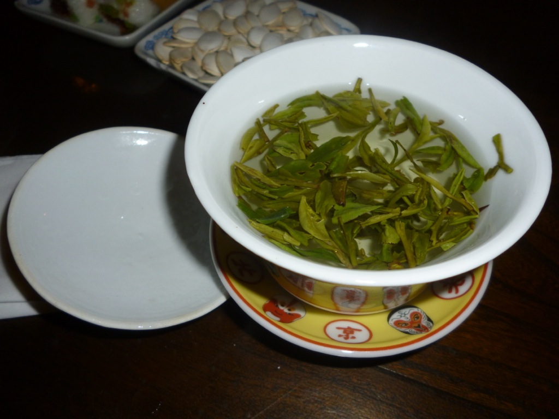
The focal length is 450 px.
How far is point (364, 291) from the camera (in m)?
0.13
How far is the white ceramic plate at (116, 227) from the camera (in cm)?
18.7
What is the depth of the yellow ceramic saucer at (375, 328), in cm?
18.3
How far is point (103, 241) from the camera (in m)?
0.18
